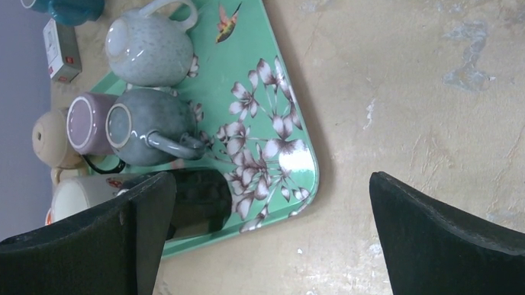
[request] Relative to the TCP, is the grey mug at column 151, row 126 off to the right? Yes or no?
[reply] No.
[request] Relative to the TCP, is the green tray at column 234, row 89 off to the right? Yes or no?
[reply] No.
[request] Relative to the TCP, is the lilac mug at column 90, row 105 off to the right? Yes or no?
[reply] No.
[request] How far away does the green tray sit from the point where this was shot? (in cm)
[reply] ~40.3 cm.
[request] Along the direction of approach, how far does the lilac mug at column 90, row 105 lie ahead of the tips? (in cm)
[reply] ~22.2 cm.
